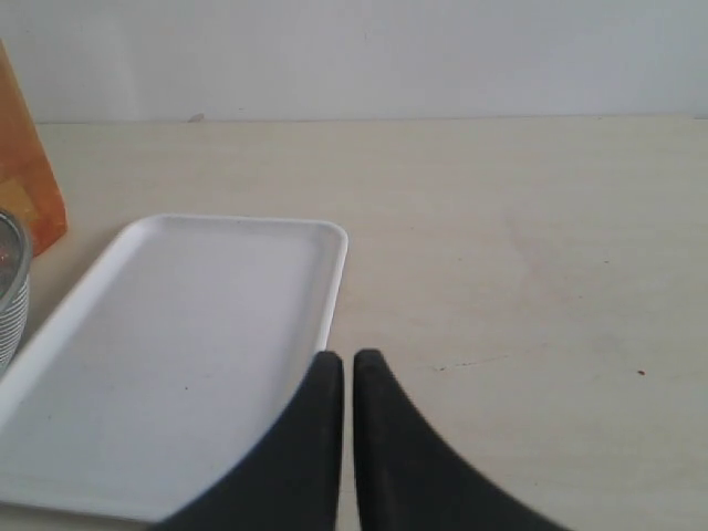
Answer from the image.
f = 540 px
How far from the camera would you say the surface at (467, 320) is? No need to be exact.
Approximately 39cm.
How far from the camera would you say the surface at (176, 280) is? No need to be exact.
Approximately 44cm.
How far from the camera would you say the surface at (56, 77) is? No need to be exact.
Approximately 67cm.
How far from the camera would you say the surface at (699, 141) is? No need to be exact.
Approximately 61cm.
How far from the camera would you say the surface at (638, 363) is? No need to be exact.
Approximately 35cm.
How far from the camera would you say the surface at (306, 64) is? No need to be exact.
Approximately 65cm.
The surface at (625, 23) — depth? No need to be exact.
Approximately 60cm.
